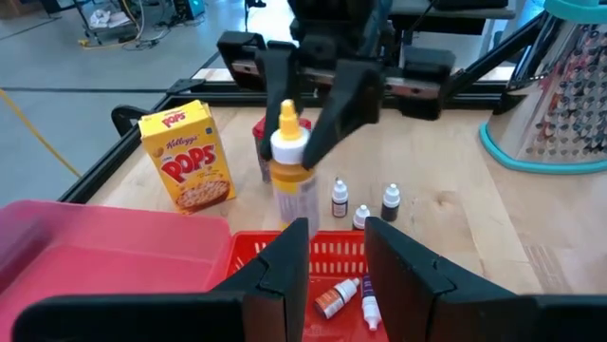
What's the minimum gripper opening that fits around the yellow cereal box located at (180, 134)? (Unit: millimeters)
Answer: About 71 millimeters
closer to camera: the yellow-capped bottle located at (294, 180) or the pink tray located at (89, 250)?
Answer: The yellow-capped bottle
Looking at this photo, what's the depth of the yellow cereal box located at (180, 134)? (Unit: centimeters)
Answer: About 31.3 centimeters
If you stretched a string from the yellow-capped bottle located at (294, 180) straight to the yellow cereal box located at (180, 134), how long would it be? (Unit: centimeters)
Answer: About 16.4 centimeters
